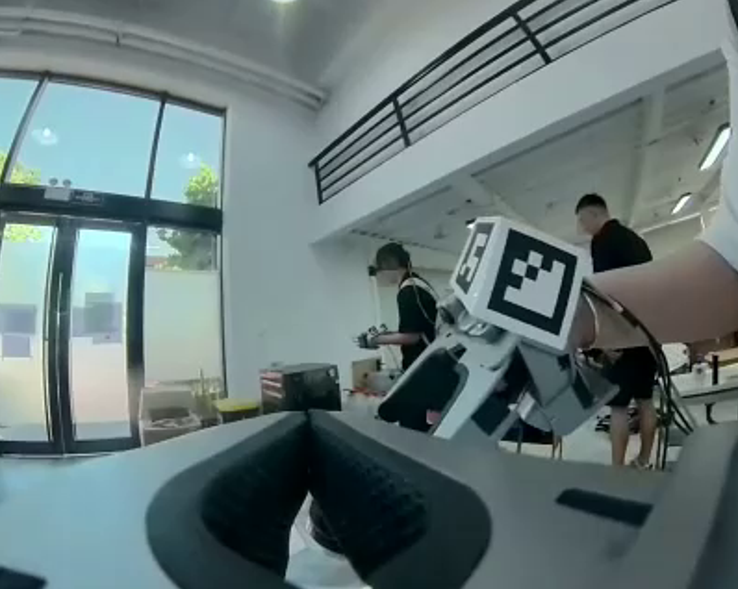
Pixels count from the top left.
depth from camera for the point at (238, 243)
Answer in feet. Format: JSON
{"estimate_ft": 11.4}
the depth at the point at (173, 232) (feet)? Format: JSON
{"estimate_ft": 9.9}
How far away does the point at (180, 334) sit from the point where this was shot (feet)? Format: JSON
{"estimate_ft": 9.8}
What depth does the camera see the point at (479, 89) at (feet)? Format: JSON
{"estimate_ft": 8.5}
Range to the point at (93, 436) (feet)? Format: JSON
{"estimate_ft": 6.8}
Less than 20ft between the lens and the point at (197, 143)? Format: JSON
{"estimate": true}
